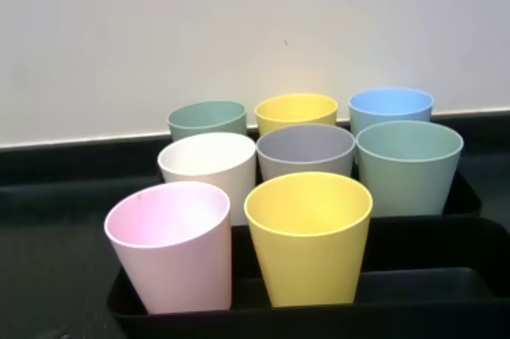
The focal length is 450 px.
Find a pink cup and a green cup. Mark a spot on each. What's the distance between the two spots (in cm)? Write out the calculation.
Pink cup: at (168, 227), depth ≈ 29.3 cm
Green cup: at (410, 147), depth ≈ 35.9 cm
Offset in the image plane ≈ 19.1 cm
Depth offset = 35.9 − 29.3 = 6.6 cm
Total distance = √(offset in the image plane² + depth offset²) = √(19.1² + 6.6²) = 20.2 cm
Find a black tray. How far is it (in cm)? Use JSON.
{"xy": [451, 282], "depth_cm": 32.7}
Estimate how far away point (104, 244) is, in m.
0.409
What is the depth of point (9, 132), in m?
0.491
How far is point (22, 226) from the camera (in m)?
0.452
